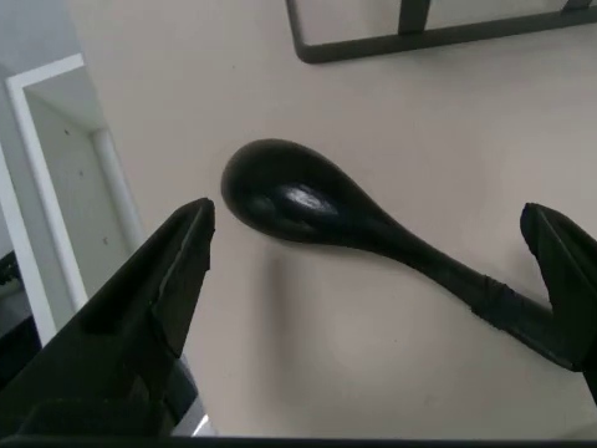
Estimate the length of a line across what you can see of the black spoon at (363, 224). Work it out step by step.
Physical span: about 13.8 cm
Opposite edges: (228, 164), (529, 299)
Span in pixels = sqrt((529 - 228)^2 + (299 - 164)^2) = 330 px
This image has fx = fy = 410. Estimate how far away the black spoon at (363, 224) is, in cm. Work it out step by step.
Depth = focal length * physical span / span in pixels = 410 * 13.8 / 330 = 17.1 cm
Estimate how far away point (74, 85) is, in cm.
50.3
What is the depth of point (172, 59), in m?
0.191
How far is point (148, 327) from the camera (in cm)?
8.2
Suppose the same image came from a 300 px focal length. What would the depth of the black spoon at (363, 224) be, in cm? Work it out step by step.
Depth = focal length * physical span / span in pixels = 300 * 13.8 / 330 = 12.5 cm
